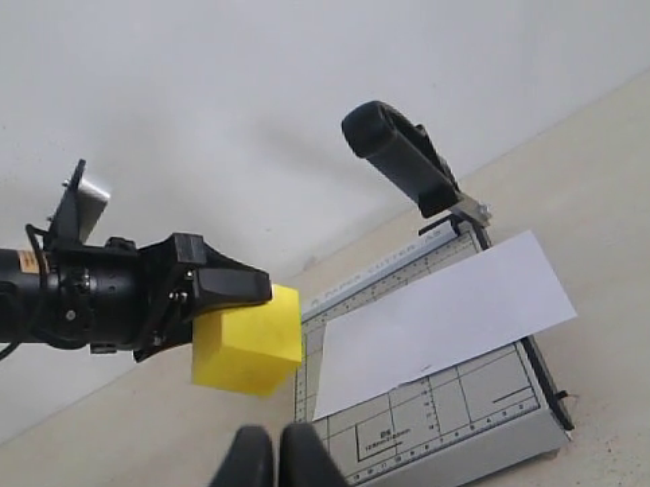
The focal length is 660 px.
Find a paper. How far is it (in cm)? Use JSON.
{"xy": [493, 299], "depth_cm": 45.8}
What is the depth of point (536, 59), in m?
0.609
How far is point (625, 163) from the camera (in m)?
0.536
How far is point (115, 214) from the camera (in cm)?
72.3
